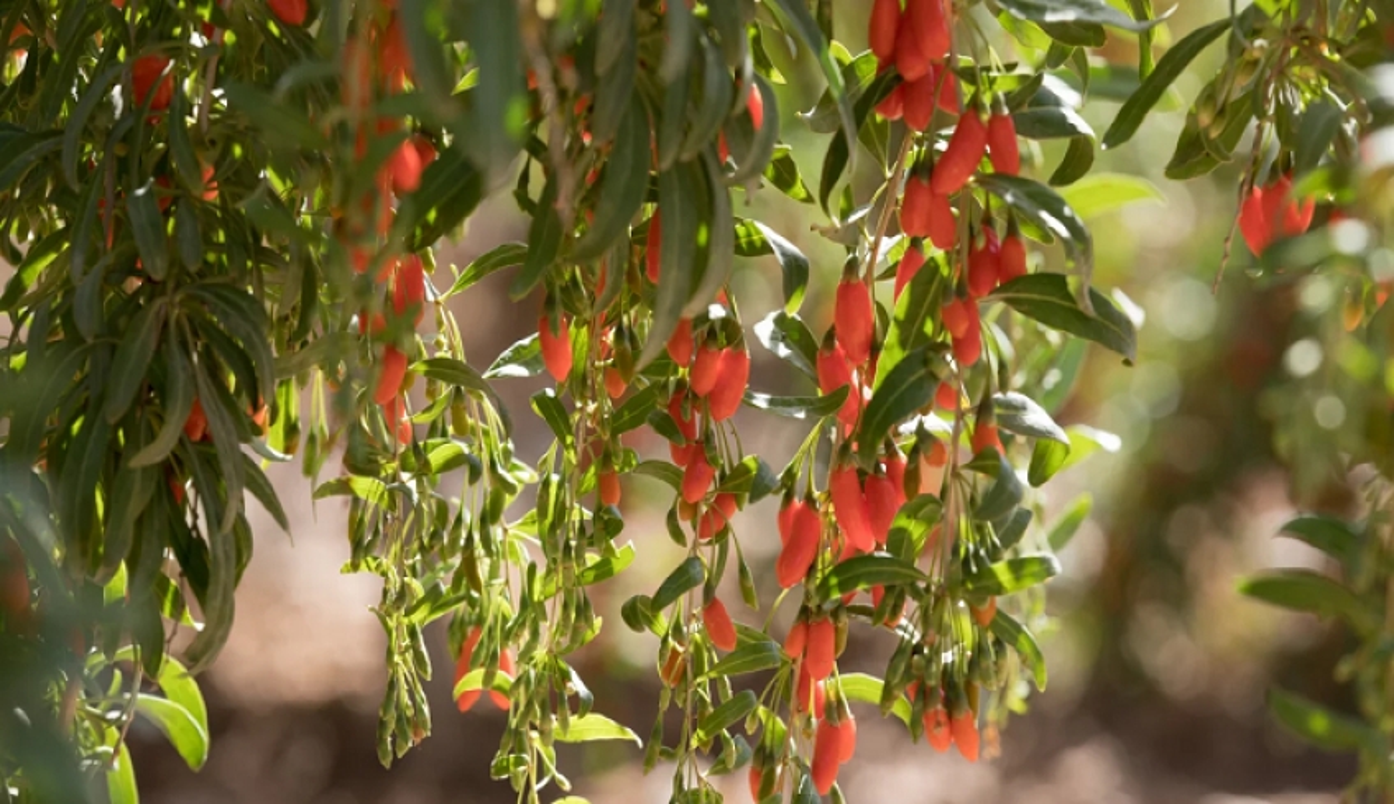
Q: What is the distance between the camera and the green leaf at x=674, y=255?
A) 0.225 meters B) 0.380 meters
A: B)
Q: Determine the length of the elongated red fruit at x=850, y=507.
A) 0.037 meters B) 0.019 meters
A: B)
